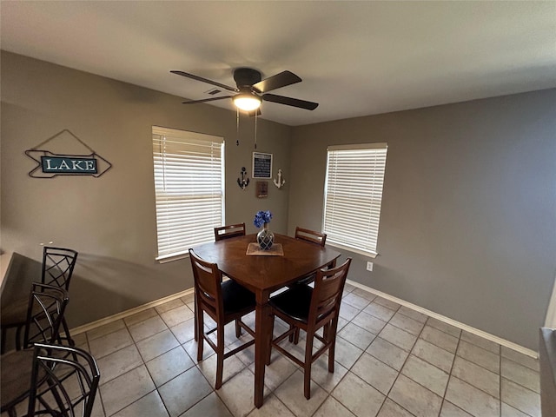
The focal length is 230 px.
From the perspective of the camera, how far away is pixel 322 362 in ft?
6.23

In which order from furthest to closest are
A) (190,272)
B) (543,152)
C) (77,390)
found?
1. (190,272)
2. (543,152)
3. (77,390)

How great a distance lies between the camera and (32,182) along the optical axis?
179cm

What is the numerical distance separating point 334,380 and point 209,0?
2.52 metres

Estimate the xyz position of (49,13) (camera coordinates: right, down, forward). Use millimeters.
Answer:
(-1209, -1034, 1194)

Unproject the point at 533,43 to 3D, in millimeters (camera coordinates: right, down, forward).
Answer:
(1474, -954, 1298)

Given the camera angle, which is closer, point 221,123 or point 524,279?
point 524,279

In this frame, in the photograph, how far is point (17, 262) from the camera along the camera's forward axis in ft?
5.84

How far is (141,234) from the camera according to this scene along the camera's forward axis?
240 centimetres

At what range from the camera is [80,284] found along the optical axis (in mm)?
2076

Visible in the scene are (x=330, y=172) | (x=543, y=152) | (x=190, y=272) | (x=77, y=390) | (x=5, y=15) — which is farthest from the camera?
(x=330, y=172)

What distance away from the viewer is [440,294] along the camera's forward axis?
2525 millimetres

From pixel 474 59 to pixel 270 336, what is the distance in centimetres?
238

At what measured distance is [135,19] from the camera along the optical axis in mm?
1217

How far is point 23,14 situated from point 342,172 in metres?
3.13

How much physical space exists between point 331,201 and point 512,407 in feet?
8.30

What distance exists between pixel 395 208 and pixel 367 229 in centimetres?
47

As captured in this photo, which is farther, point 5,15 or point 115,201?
point 115,201

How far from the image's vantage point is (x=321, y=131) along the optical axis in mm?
3414

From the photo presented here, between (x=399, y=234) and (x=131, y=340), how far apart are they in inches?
120

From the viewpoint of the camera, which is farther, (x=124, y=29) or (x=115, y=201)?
(x=115, y=201)

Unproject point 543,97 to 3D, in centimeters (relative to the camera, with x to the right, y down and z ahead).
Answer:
(224, -93, 190)

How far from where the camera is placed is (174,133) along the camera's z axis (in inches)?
98.0
